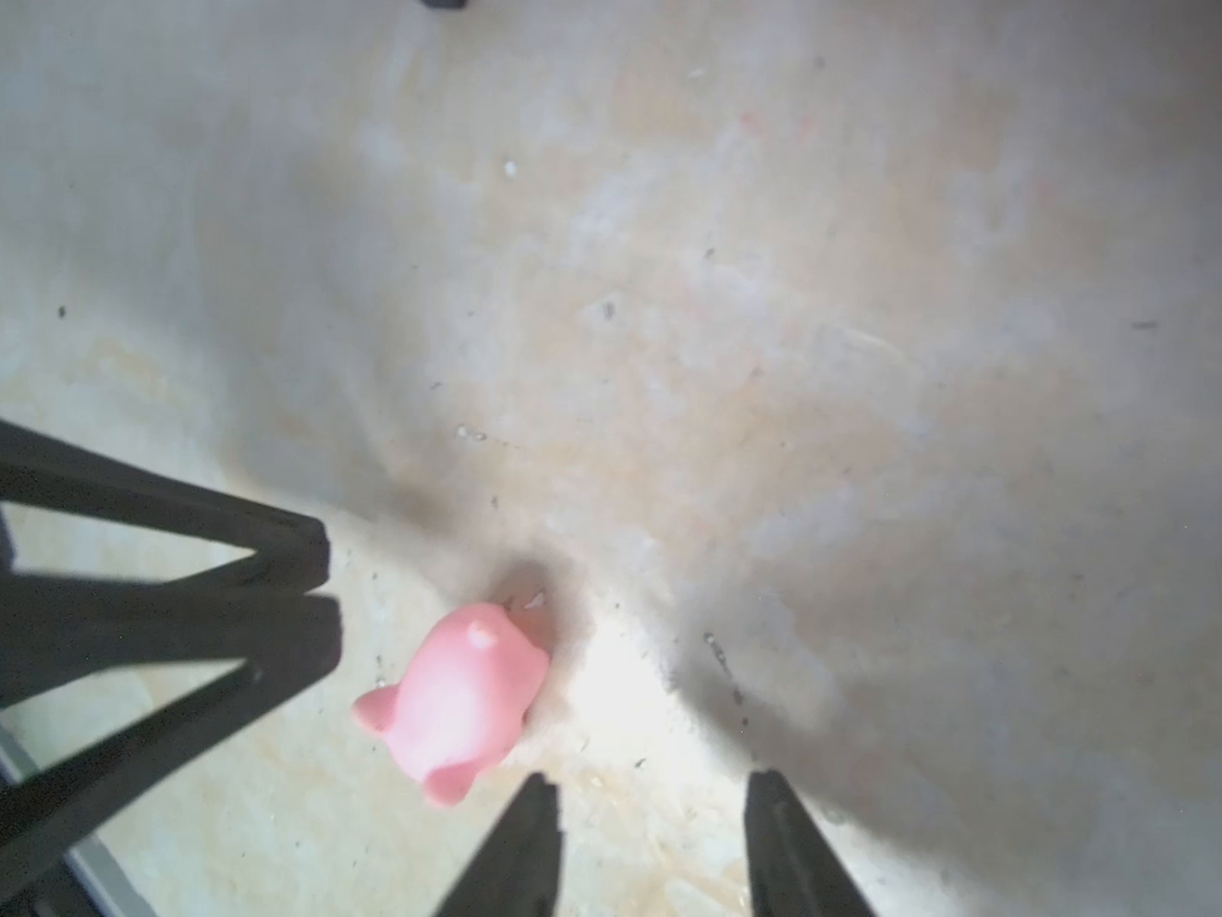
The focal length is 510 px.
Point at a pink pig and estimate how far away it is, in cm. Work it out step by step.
Location: (449, 717)
Edge pixels: (396, 762), (526, 637)
Size in the image = √((526 - 396)² + (762 - 637)²) = 180 px
Physical size ≈ 3.9 cm
Distance = focal length × physical size / size in the image = 510 × 3.9 / 180 = 11.1 cm
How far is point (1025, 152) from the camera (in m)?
0.088
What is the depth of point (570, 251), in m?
0.124
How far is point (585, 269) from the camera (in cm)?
12.3
